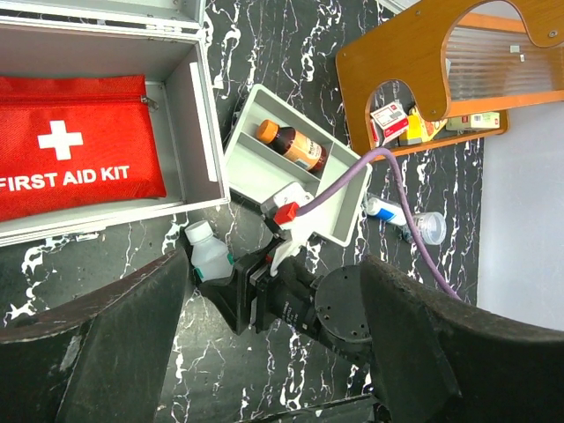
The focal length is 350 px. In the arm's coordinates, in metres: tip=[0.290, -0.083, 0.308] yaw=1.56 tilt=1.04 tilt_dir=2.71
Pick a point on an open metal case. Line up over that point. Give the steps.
Open metal case: pixel (207, 132)
Where the gripper would land: (128, 238)
Error right in the picture ≈ 0.047 m
Error up in the picture ≈ 0.104 m
Picture right, in the arm's axes = (cos(yaw), sin(yaw)) = (cos(1.56), sin(1.56)) = (0.011, 1.000)
Picture up, in the arm's axes = (-sin(yaw), cos(yaw)) = (-1.000, 0.011)
Move = error right · picture right + error up · picture up = 0.047 · (0.011, 1.000) + 0.104 · (-1.000, 0.011) = (-0.103, 0.048) m
Goal = tip + move = (0.290, -0.083) + (-0.103, 0.048) = (0.187, -0.035) m
Length of the move = √((-0.103)² + 0.048²) = 0.114 m
Already lined up (within 0.02 m)? 0.114 ≥ 0.02, so no
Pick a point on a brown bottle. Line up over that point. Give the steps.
Brown bottle: pixel (295, 145)
Where the gripper would land: (128, 238)
Error right in the picture ≈ 0.198 m
Error up in the picture ≈ 0.123 m
Picture right, in the arm's axes = (cos(yaw), sin(yaw)) = (cos(1.56), sin(1.56)) = (0.011, 1.000)
Picture up, in the arm's axes = (-sin(yaw), cos(yaw)) = (-1.000, 0.011)
Move = error right · picture right + error up · picture up = 0.198 · (0.011, 1.000) + 0.123 · (-1.000, 0.011) = (-0.121, 0.199) m
Goal = tip + move = (0.290, -0.083) + (-0.121, 0.199) = (0.169, 0.116) m
Length of the move = √((-0.121)² + 0.199²) = 0.233 m
Already lined up (within 0.02 m)? 0.233 ≥ 0.02, so no
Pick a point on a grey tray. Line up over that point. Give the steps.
Grey tray: pixel (348, 198)
Where the gripper would land: (128, 238)
Error right in the picture ≈ 0.328 m
Error up in the picture ≈ 0.061 m
Picture right, in the arm's axes = (cos(yaw), sin(yaw)) = (cos(1.56), sin(1.56)) = (0.011, 1.000)
Picture up, in the arm's axes = (-sin(yaw), cos(yaw)) = (-1.000, 0.011)
Move = error right · picture right + error up · picture up = 0.328 · (0.011, 1.000) + 0.061 · (-1.000, 0.011) = (-0.057, 0.329) m
Goal = tip + move = (0.290, -0.083) + (-0.057, 0.329) = (0.233, 0.246) m
Length of the move = √((-0.057)² + 0.329²) = 0.334 m
Already lined up (within 0.02 m)? 0.334 ≥ 0.02, so no
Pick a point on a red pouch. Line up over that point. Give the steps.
Red pouch: pixel (71, 159)
Where the gripper would land: (128, 238)
Error right in the picture ≈ -0.061 m
Error up in the picture ≈ 0.077 m
Picture right, in the arm's axes = (cos(yaw), sin(yaw)) = (cos(1.56), sin(1.56)) = (0.011, 1.000)
Picture up, in the arm's axes = (-sin(yaw), cos(yaw)) = (-1.000, 0.011)
Move = error right · picture right + error up · picture up = -0.061 · (0.011, 1.000) + 0.077 · (-1.000, 0.011) = (-0.078, -0.060) m
Goal = tip + move = (0.290, -0.083) + (-0.078, -0.060) = (0.212, -0.143) m
Length of the move = √((-0.078)² + (-0.060)²) = 0.098 m
Already lined up (within 0.02 m)? 0.098 ≥ 0.02, so no
